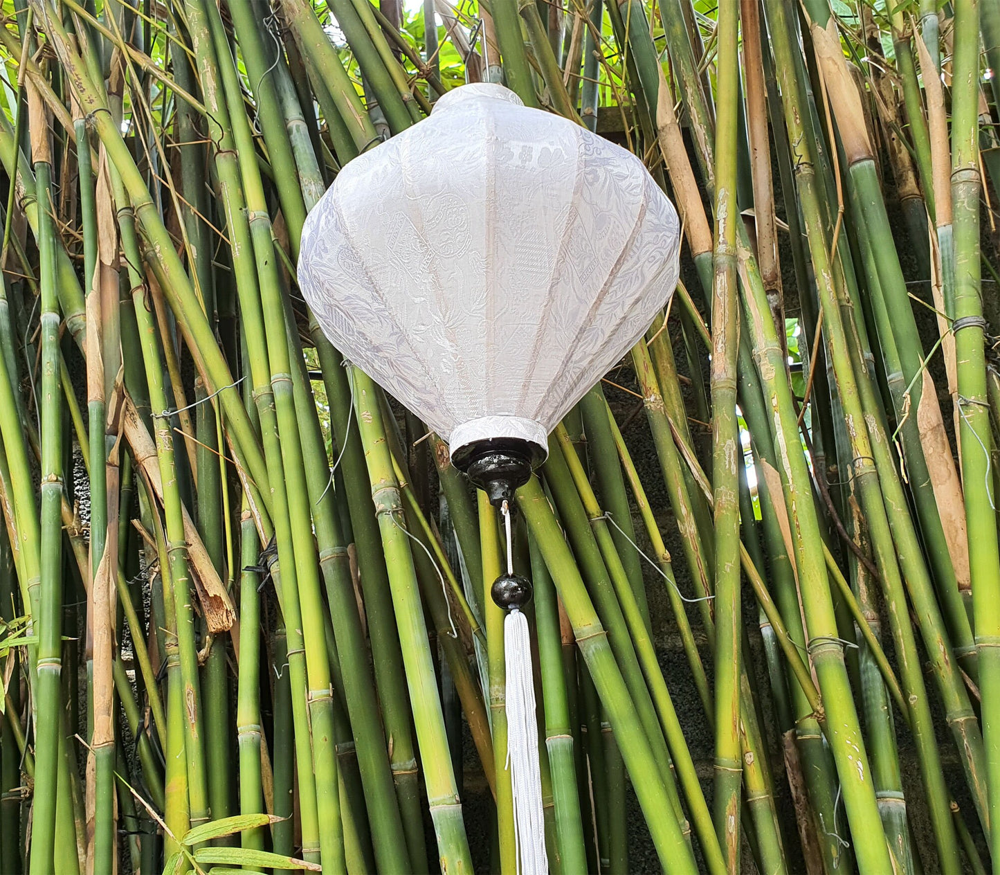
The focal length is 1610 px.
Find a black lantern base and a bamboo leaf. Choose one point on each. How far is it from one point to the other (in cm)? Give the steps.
Black lantern base: pixel (499, 465), depth: about 144.6 cm
Bamboo leaf: pixel (252, 859), depth: about 151.5 cm
Offset across the image: about 44.0 cm
Depth offset = 151.5 - 144.6 = 6.9 cm
Total distance = sqrt(offset across the image^2 + depth offset^2) = sqrt(44.0^2 + 6.9^2) = 44.5 cm
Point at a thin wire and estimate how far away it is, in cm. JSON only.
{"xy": [345, 436], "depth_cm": 174.8}
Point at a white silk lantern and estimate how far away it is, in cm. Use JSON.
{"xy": [490, 263], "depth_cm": 143.0}
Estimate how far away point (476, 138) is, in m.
1.430
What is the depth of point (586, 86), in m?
2.074
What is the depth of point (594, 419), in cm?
174.7
